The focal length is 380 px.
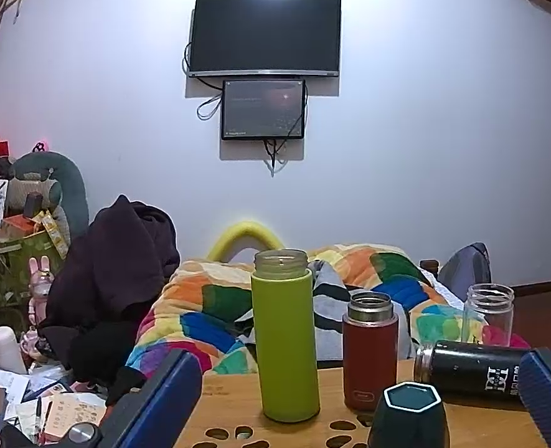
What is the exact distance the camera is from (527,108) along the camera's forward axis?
1898 millimetres

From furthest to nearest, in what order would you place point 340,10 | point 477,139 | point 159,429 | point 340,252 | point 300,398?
point 477,139 → point 340,10 → point 340,252 → point 300,398 → point 159,429

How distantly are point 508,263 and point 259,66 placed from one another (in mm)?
1865

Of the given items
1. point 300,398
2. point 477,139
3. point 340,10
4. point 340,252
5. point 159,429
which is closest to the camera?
point 159,429

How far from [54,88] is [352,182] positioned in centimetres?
174.2

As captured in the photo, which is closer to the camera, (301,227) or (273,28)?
(273,28)

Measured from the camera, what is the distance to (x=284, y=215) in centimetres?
195.7

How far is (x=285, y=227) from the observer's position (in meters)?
1.97

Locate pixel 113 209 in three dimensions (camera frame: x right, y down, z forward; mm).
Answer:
(-499, -49, 1093)

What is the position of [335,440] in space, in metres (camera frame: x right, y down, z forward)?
(0.051, 0.216, 0.338)

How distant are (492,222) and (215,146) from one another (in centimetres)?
163.0

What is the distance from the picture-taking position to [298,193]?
193.9cm

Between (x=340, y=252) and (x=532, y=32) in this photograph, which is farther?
(x=532, y=32)

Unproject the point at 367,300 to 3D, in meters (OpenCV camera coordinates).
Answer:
(0.095, 0.081, 0.390)

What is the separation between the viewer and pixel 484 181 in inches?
77.32

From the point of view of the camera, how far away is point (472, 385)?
0.36 meters

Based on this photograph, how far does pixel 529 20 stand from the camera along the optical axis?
179.7 cm

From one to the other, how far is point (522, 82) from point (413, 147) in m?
0.88

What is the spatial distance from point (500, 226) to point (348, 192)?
98.4 cm

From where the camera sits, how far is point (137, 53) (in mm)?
1770

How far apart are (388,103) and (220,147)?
2.918ft

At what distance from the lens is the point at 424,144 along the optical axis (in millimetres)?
1916

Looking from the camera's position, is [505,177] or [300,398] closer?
[300,398]
